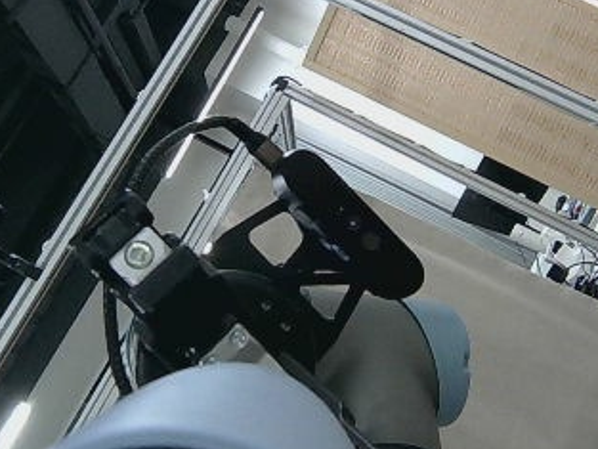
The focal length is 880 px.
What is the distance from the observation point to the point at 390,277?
418 millimetres

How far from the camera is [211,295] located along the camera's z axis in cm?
30.1

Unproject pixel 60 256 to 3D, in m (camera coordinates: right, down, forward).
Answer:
(-0.357, 0.047, 1.336)

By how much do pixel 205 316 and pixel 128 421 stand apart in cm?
16.1

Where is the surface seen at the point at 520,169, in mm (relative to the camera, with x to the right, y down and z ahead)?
(479, -120, 1895)

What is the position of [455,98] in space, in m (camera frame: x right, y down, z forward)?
(0.344, -0.277, 1.913)

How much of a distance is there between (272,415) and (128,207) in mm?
159

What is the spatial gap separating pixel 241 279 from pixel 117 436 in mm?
271

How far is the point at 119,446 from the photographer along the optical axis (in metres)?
0.137

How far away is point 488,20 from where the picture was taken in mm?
1864

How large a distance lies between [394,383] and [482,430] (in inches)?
56.38

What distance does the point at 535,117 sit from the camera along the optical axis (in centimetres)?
188.4

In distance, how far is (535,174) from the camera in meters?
1.890

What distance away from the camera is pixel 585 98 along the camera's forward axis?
1386 millimetres

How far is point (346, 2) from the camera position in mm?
1462

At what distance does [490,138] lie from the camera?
1.904 metres
